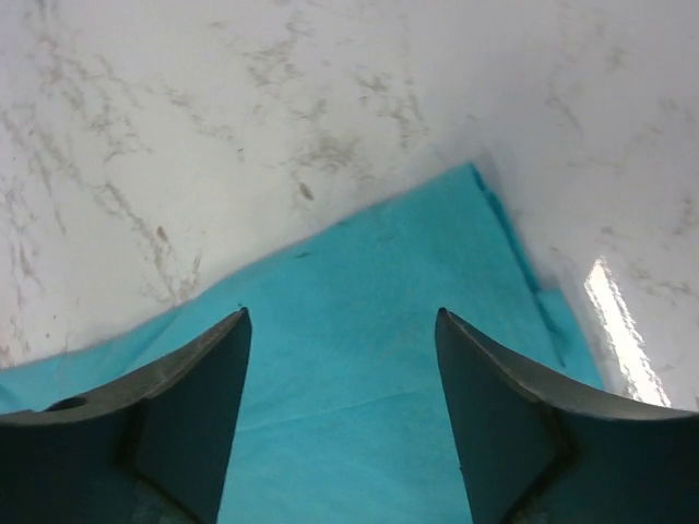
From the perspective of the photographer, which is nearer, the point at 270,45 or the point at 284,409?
the point at 270,45

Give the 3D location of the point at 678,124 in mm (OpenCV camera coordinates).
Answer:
(140, -58, 179)

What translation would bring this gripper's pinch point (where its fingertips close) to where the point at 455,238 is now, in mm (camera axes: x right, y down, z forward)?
(58, -34, 74)

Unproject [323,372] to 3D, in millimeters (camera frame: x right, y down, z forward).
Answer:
(-15, 69, 267)

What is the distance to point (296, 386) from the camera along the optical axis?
0.277 metres

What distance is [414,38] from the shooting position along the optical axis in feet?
0.732

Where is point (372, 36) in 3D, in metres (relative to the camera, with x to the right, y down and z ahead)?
(0.014, -0.124, 0.233)

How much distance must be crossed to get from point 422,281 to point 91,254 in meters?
0.284

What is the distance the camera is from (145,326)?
1.099 feet

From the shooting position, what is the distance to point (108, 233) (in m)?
0.344

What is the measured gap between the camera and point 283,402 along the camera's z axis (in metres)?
0.283

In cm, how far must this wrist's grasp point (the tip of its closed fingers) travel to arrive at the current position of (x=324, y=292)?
11.3

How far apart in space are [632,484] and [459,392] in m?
0.069

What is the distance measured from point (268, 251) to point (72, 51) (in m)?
0.248

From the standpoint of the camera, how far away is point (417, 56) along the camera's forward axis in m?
0.223

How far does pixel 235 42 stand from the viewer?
0.274 metres

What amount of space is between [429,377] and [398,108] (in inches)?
5.84

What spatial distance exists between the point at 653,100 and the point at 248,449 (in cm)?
30.9

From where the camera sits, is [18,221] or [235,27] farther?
[18,221]

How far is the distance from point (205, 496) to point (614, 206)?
19.7 cm

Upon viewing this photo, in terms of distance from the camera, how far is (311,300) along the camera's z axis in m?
0.266

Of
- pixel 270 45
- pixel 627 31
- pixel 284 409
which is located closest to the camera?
pixel 627 31

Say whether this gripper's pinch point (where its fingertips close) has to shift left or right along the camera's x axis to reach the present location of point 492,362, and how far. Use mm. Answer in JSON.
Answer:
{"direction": "right", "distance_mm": 35}

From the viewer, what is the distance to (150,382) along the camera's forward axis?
3.43 inches

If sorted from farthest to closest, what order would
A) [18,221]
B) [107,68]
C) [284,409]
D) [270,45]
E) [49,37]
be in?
1. [18,221]
2. [49,37]
3. [107,68]
4. [284,409]
5. [270,45]

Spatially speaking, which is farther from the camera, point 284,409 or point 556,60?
point 284,409

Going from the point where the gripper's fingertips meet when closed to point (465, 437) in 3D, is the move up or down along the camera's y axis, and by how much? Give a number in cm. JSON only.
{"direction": "down", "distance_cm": 2.7}
